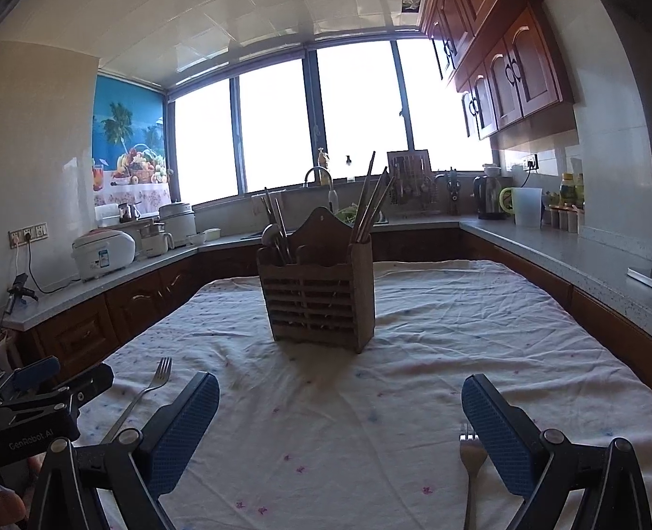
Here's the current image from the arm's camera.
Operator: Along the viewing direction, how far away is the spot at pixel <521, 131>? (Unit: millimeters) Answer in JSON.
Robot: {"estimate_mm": 1108}
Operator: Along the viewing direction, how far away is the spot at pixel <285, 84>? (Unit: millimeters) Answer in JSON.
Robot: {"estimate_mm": 1999}
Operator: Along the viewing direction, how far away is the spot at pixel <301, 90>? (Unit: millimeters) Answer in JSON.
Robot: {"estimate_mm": 1989}
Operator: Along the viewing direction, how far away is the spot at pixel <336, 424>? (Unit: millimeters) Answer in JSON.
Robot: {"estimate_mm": 235}
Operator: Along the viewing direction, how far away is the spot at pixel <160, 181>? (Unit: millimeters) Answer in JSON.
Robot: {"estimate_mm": 2119}
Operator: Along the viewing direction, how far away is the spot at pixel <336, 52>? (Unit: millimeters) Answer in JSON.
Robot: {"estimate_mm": 1869}
